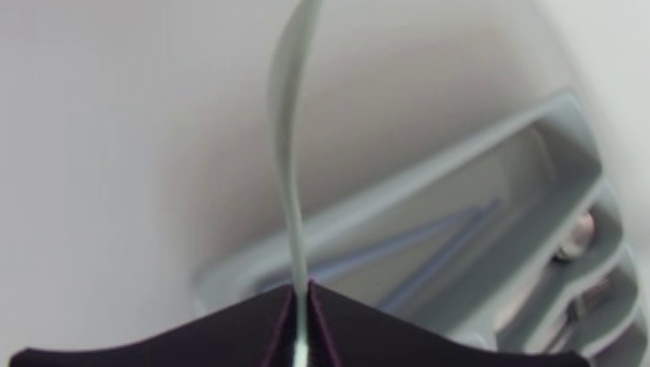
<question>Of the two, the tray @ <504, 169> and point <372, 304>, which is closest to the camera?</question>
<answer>point <372, 304></answer>
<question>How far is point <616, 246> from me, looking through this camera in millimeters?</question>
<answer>300</answer>
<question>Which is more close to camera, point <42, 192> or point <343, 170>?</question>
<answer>point <42, 192></answer>
